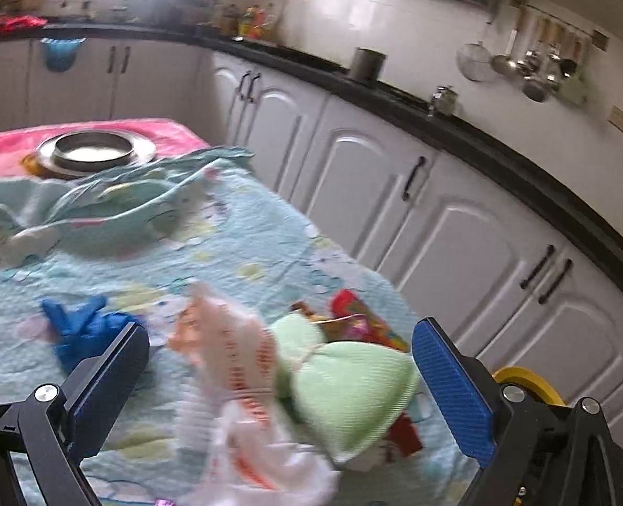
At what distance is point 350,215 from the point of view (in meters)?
0.984

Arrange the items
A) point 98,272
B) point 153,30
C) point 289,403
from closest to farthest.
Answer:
point 289,403
point 98,272
point 153,30

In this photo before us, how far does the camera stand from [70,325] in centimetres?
17.9

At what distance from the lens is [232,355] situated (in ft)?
0.579

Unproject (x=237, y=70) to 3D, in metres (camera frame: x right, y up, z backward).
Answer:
(-0.296, 0.763, -1.174)

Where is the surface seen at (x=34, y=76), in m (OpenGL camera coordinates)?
(-1.081, 0.701, -0.782)

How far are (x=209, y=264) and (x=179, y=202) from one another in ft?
0.342

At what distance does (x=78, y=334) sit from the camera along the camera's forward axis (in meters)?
0.173

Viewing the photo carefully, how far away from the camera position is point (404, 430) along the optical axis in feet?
0.723

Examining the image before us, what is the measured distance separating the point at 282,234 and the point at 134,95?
1.289 meters

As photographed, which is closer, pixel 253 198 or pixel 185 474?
pixel 185 474

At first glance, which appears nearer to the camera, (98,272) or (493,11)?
(98,272)

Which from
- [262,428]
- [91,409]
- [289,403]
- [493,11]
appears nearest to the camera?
[91,409]

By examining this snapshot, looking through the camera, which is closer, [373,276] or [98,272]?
[98,272]

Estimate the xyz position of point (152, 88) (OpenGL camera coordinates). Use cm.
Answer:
(-72.6, 76.7, -122.9)

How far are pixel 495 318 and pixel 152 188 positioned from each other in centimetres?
81.3

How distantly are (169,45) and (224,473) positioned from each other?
1596 mm

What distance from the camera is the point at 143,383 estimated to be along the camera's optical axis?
0.196m

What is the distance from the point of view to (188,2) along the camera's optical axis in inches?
55.11

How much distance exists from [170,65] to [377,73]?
943mm

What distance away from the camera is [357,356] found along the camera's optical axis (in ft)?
0.697

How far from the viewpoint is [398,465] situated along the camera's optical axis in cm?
21.6

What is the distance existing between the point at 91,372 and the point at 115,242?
0.847 feet
